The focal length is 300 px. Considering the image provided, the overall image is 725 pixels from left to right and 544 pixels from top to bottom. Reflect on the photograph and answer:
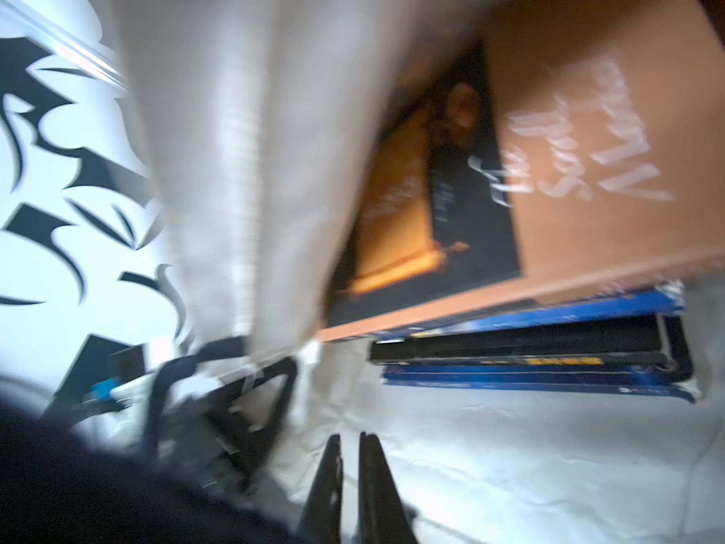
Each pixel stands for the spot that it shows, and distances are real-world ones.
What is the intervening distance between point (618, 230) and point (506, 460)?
164 mm

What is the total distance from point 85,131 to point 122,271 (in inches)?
10.96

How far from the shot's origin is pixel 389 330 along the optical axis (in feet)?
0.56

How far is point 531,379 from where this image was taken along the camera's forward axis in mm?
198

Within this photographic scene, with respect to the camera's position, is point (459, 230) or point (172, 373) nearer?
point (459, 230)

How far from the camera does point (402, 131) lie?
0.20 m

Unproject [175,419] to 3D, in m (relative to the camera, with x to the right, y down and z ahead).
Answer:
(-0.125, 0.092, 0.202)

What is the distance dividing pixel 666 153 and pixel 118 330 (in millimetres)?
743

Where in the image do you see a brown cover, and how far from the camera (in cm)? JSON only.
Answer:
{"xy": [643, 141], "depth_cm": 9.8}

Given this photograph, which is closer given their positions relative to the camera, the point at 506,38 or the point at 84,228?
the point at 506,38

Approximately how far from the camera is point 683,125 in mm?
92

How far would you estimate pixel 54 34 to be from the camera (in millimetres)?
596

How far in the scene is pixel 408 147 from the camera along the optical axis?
186 millimetres

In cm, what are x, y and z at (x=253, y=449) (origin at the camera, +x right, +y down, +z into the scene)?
(-8.0, 12.1, 22.1)

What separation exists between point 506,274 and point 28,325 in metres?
0.72

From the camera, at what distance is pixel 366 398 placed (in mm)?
292

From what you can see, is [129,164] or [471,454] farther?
[129,164]

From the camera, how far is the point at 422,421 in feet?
0.82
